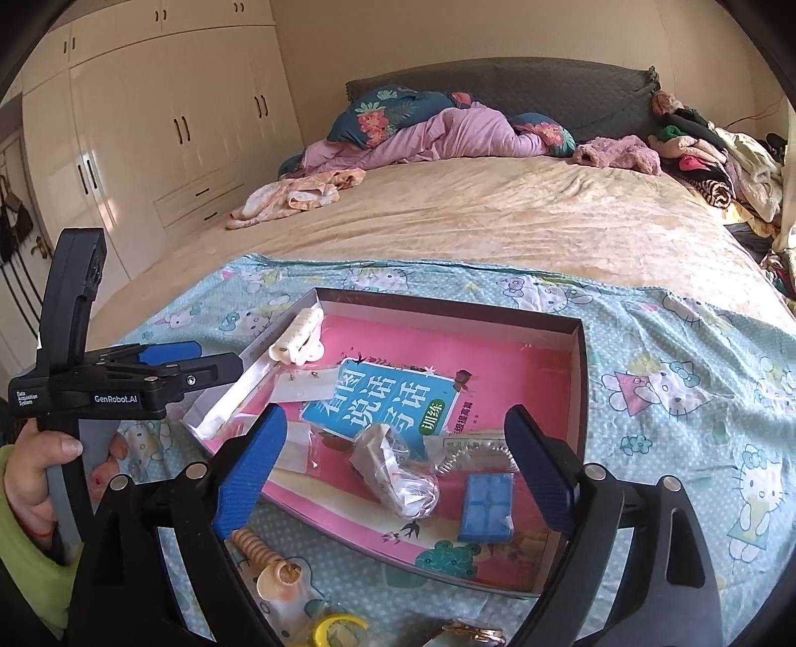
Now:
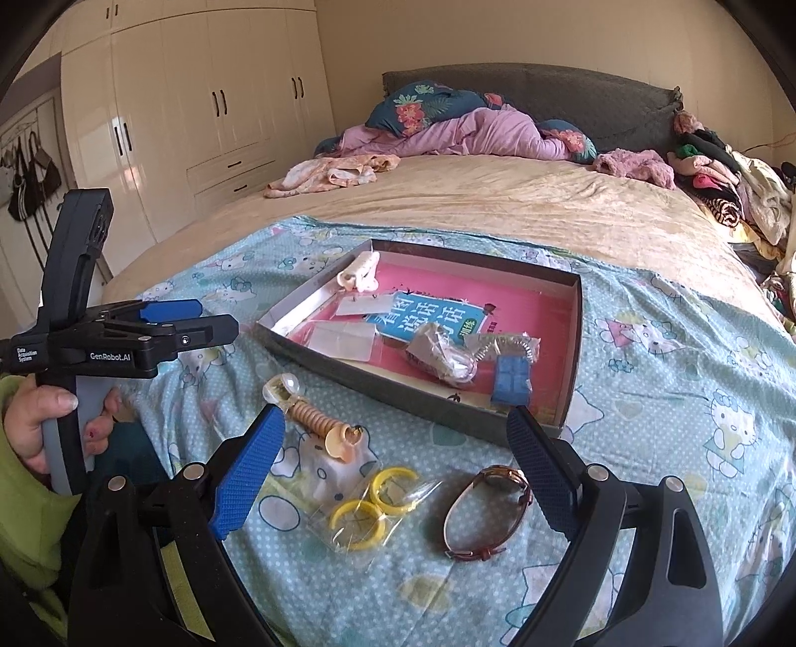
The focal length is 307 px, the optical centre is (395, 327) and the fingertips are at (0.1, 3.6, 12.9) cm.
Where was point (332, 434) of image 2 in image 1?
[266, 574]
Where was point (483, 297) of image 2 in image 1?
[454, 360]
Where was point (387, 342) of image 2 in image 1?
[329, 442]
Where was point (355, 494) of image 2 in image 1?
[301, 637]
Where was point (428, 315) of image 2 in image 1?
[381, 397]
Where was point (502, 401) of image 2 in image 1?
[473, 542]
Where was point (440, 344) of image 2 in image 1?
[387, 465]
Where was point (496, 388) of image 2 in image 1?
[464, 526]
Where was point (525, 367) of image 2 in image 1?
[506, 492]
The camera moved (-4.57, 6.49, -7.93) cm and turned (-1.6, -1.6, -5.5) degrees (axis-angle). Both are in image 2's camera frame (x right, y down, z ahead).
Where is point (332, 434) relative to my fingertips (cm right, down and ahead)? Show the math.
Same point in image 1: (266, 574)
Lens distortion: too large to triangulate
Depth ≈ 21.8 cm
Right of the camera ≈ -4.8 cm
Down from the camera ≈ 8.1 cm
From the fingertips = (right, down, depth) - fingertips = (-4.8, 8.1, 21.8) - (0.1, 3.6, 12.9) = (-4.9, 4.5, 8.9) cm
Between the fingers? no
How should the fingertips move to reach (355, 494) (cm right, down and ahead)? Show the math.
Same point in image 1: (301, 637)
Lens distortion: too large to triangulate
Depth ≈ 19.7 cm
Right of the camera ≈ -2.9 cm
Down from the camera ≈ 12.1 cm
From the fingertips = (right, down, depth) - fingertips = (-2.9, 12.1, 19.7) - (0.1, 3.6, 12.9) = (-3.0, 8.5, 6.8) cm
Between the fingers? no
